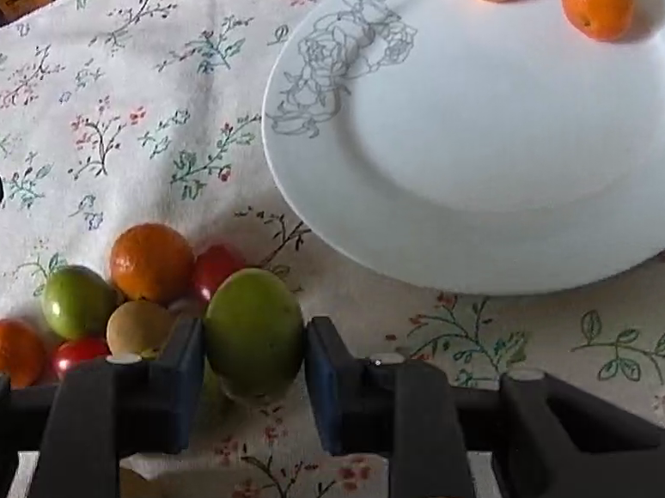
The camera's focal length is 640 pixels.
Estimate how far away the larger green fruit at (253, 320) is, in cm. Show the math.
Physical span ≈ 3.0 cm
Endpoints: (253, 269), (253, 397)
Apparent span = 397 − 269 = 128 px
Depth = focal length × physical span / apparent span = 640 × 3.0 / 128 = 15.0 cm
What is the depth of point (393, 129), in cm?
25.6
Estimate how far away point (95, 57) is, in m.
0.386
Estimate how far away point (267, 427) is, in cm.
20.1
